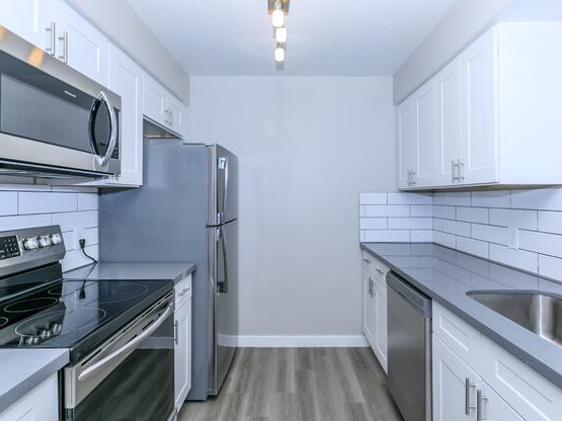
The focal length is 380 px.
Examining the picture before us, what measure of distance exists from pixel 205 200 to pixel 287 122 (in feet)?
4.27

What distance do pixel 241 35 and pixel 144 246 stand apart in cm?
153

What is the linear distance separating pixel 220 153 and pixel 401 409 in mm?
1874

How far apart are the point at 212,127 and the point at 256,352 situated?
6.54 feet

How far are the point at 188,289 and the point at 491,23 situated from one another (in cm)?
213

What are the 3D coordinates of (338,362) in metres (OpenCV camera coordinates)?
(0.46, 1.21, 2.99)

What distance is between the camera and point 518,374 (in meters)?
1.05

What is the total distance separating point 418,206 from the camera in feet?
10.9

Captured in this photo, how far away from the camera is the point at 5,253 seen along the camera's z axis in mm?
1597

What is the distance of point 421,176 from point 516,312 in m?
1.30

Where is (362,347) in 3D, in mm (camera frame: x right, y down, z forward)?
(709, 1201, 3286)

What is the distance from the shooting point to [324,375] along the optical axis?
277 centimetres

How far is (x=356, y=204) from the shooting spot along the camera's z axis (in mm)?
3339

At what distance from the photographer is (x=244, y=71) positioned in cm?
320

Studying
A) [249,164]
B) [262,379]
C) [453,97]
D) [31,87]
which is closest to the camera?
[31,87]

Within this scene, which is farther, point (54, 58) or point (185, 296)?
point (185, 296)

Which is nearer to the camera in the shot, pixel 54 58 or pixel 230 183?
pixel 54 58

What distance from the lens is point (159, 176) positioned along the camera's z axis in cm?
240

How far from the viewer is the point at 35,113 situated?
3.94 ft

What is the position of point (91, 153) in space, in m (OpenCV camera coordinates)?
(-0.75, -0.23, 1.51)

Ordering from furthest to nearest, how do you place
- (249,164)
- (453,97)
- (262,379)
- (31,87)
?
(249,164), (262,379), (453,97), (31,87)

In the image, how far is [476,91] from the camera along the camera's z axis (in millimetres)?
1893
